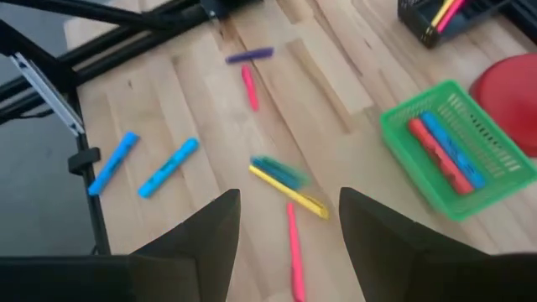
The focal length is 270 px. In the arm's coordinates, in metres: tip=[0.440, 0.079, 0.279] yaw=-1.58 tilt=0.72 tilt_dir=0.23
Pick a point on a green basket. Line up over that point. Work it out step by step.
Green basket: pixel (482, 142)
Going straight down, the gripper lands at: (315, 234)
Gap right in the image: about 0.220 m
Gap up in the image: about 0.109 m
Image right, in the arm's axes = (cos(yaw), sin(yaw)) = (cos(-1.58), sin(-1.58)) = (-0.009, -1.000)
Image up, in the arm's axes = (-sin(yaw), cos(yaw)) = (1.000, -0.009)
Move = gap right * image right + gap up * image up = 0.220 * (-0.009, -1.000) + 0.109 * (1.000, -0.009) = (0.107, -0.221) m
New position = tip + move = (0.440, 0.079) + (0.107, -0.221) = (0.547, -0.142) m
Length of the move = sqrt(0.107^2 + (-0.221)^2) = 0.246 m
Lined up to begin with (within 0.02 m)? 0.246 >= 0.02, so no
